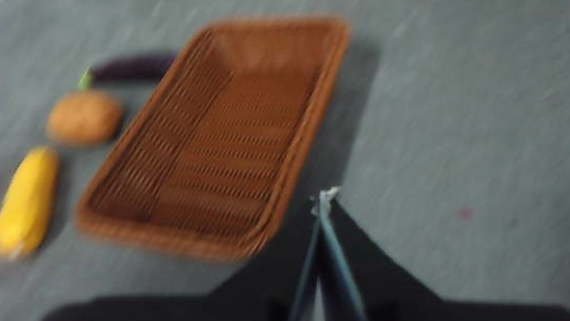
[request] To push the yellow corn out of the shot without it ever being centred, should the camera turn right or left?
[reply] Right
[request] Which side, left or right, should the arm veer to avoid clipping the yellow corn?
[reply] Right
